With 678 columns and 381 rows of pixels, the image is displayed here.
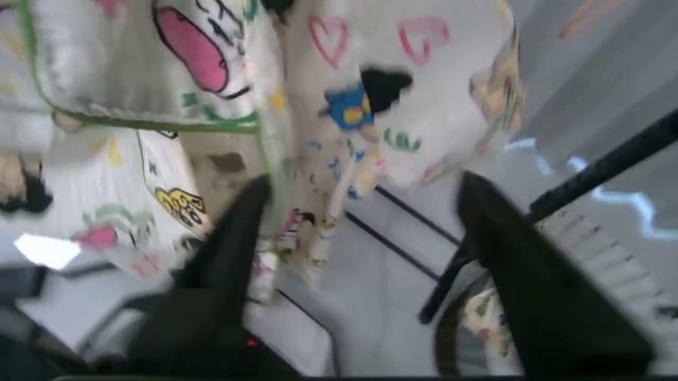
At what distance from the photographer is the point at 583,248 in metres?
0.767

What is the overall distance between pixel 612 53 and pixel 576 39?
9.8 cm

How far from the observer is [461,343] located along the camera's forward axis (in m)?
0.818

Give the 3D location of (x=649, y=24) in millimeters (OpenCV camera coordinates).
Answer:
(780, -412, 838)

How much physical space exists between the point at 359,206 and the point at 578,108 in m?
0.777

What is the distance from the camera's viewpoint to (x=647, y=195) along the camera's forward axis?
3.990ft

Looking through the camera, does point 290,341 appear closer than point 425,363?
Yes

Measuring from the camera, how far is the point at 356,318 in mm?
1010

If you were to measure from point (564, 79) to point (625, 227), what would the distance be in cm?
62.2

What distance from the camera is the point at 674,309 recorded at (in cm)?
62.3

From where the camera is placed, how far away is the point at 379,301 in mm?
1032

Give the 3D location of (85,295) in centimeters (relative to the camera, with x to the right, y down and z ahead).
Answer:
(-71.3, 29.9, 97.0)

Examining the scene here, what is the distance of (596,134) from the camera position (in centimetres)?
112.2

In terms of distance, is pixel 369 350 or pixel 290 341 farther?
pixel 369 350

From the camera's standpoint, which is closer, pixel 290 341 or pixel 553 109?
pixel 290 341

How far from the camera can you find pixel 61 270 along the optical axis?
3.209 ft

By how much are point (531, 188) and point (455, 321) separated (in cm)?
64.1

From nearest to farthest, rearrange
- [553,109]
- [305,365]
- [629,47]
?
1. [305,365]
2. [629,47]
3. [553,109]

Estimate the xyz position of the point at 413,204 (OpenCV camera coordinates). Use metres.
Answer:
(0.270, 0.047, 1.185)

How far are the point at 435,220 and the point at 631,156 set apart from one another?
0.698 m

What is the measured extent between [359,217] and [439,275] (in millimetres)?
310

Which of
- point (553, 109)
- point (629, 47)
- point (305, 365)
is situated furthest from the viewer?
point (553, 109)

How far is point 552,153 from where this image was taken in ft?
4.149
